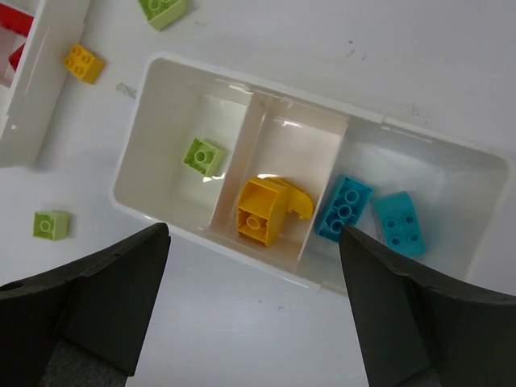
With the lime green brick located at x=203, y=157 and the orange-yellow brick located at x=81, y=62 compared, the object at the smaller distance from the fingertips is the lime green brick.
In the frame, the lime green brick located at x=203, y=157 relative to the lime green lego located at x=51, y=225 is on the right.
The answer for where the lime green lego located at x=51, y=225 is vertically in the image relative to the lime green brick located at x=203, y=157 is down.
